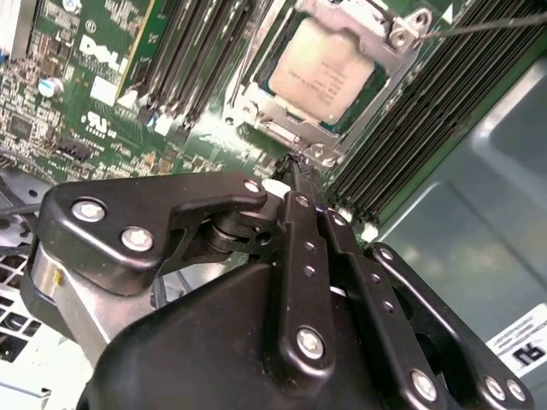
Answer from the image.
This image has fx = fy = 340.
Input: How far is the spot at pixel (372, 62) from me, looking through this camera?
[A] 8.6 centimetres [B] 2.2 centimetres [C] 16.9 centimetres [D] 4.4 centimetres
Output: [C]
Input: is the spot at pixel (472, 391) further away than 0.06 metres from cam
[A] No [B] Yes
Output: [B]
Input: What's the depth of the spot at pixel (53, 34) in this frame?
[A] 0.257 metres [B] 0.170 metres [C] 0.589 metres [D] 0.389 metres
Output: [B]
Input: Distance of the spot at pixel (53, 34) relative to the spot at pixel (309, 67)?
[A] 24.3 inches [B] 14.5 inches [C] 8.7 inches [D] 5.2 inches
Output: [D]
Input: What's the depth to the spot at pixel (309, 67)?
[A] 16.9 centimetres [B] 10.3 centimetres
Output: [A]
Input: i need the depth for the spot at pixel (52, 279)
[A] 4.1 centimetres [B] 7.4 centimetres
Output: [B]
